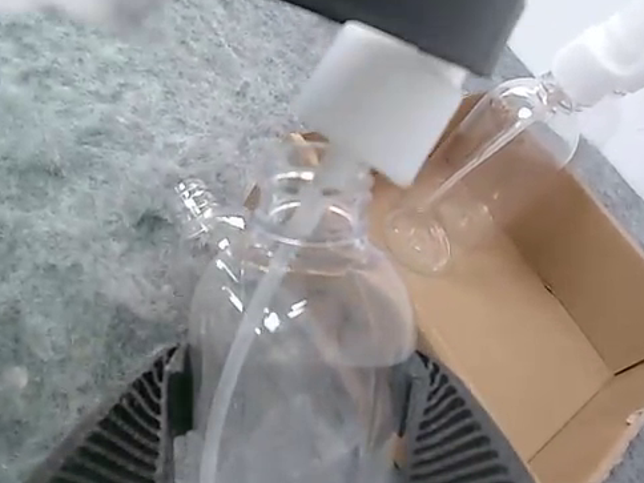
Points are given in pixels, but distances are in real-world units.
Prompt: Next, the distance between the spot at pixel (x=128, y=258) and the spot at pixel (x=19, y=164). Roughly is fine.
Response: Somewhere around 58 millimetres.

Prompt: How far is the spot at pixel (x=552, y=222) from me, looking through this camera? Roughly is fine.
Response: That's 310 millimetres.

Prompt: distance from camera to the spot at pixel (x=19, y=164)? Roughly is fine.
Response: Roughly 228 millimetres.

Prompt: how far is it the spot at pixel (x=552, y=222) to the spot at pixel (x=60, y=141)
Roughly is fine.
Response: About 234 millimetres, straight-line.

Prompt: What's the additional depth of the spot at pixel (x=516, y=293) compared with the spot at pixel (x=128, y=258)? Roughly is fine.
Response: I'd say 85 millimetres.

